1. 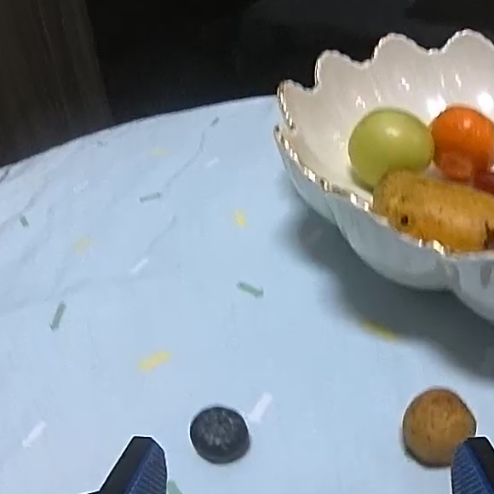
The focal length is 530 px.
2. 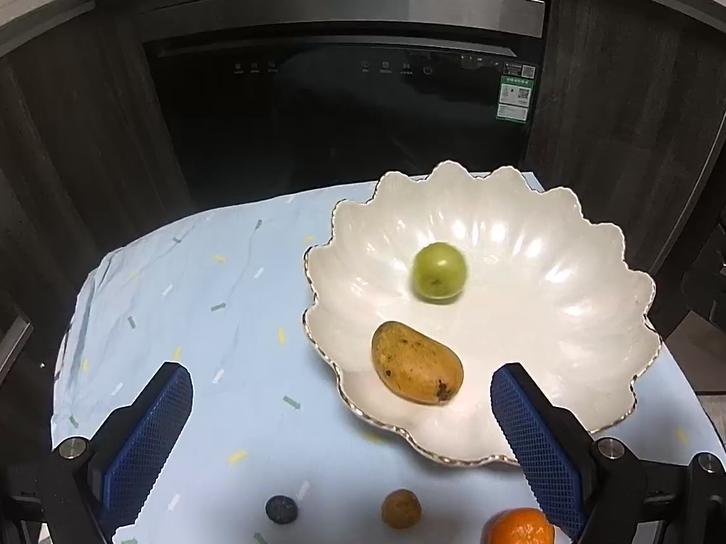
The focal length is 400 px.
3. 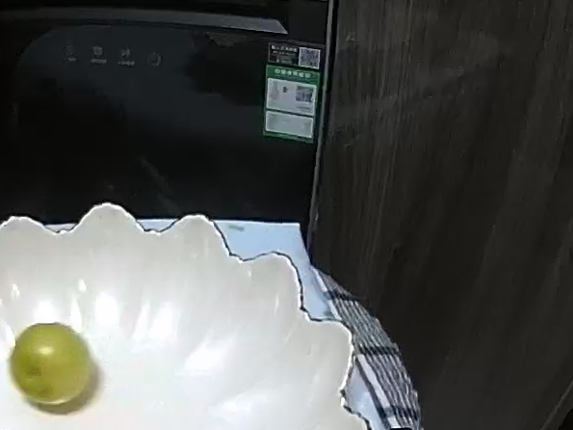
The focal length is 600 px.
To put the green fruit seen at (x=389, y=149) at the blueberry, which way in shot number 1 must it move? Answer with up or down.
Down.
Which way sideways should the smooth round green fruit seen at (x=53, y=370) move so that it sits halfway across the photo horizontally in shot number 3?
Right.
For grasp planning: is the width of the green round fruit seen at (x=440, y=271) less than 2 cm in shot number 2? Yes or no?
No.
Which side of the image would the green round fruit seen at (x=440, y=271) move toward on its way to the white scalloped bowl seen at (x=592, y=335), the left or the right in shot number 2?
Right.
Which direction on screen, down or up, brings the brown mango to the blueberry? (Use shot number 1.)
Down.
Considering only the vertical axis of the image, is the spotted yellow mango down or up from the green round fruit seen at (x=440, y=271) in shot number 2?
Down.
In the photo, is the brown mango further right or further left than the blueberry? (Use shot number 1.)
Right.
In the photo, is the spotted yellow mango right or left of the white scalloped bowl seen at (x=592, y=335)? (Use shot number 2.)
Left.
